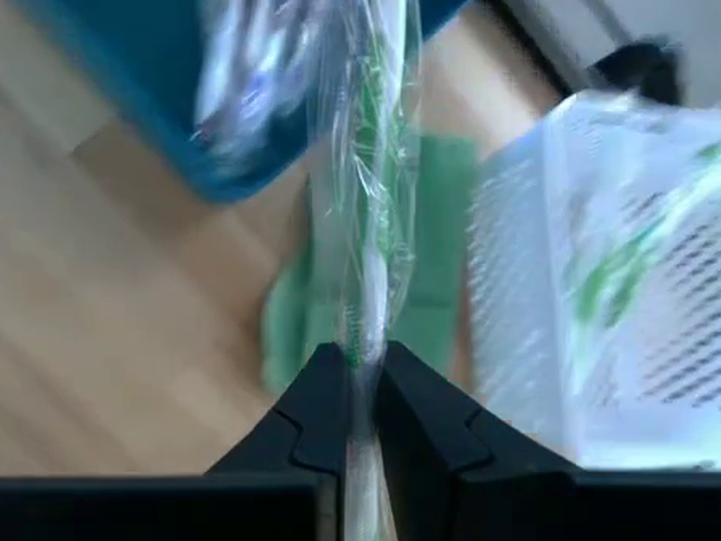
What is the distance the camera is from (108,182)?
250 mm

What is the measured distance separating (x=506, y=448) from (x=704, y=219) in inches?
12.17

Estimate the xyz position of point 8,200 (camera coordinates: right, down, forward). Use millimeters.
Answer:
(-165, -33, 230)

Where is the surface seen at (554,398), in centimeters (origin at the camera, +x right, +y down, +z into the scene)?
(8.9, 5.9, 24.8)

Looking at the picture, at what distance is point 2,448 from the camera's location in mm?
217

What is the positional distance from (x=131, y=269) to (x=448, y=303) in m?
0.174

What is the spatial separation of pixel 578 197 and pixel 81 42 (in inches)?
10.29

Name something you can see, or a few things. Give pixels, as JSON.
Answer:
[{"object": "green wrapped toothbrush", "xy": [375, 176]}]

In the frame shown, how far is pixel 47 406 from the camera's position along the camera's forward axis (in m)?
0.227

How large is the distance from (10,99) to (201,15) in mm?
106

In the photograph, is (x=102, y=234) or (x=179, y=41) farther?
(x=179, y=41)

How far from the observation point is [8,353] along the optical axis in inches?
8.77

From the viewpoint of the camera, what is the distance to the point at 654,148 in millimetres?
287

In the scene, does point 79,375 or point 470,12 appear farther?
point 470,12

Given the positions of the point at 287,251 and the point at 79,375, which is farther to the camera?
the point at 287,251

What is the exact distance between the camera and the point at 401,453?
7.7cm

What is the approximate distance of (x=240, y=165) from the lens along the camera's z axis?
26.2 cm

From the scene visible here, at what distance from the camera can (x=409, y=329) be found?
0.961ft
